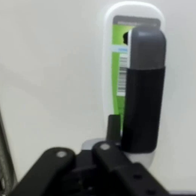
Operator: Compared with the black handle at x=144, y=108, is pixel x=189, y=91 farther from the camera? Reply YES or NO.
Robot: YES.
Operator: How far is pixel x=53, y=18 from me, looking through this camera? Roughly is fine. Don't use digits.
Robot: Eighteen centimetres.
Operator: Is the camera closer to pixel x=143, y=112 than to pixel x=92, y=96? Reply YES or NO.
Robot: YES.
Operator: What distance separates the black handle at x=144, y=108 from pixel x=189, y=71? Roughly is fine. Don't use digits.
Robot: Eight centimetres.
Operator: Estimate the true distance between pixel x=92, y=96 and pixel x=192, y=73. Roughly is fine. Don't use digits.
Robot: Eight centimetres.
